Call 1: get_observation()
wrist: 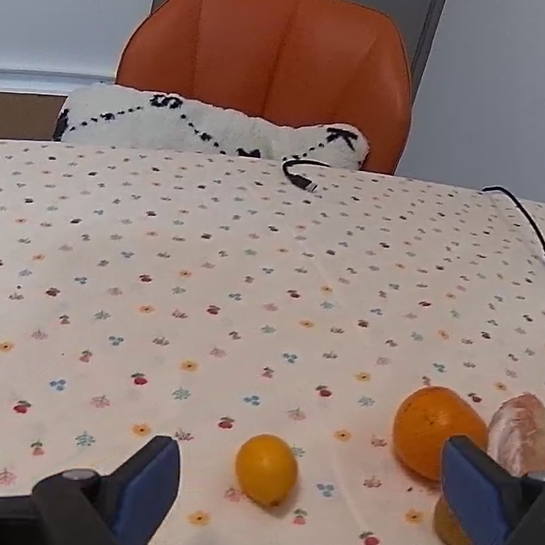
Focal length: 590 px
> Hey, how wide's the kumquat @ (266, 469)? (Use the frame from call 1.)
0.024 meters
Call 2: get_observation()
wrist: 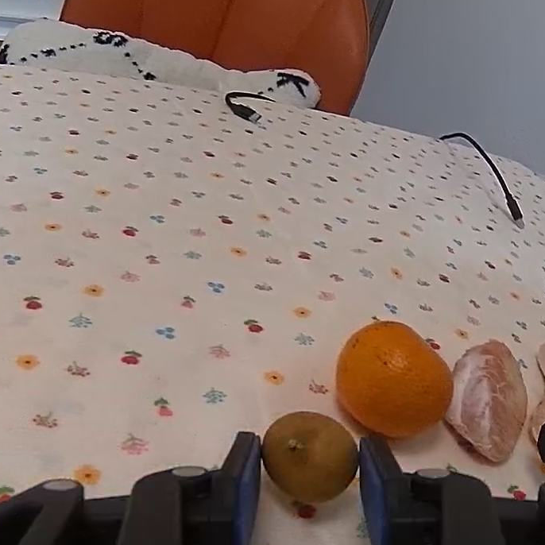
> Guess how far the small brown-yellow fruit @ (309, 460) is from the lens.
0.149 meters
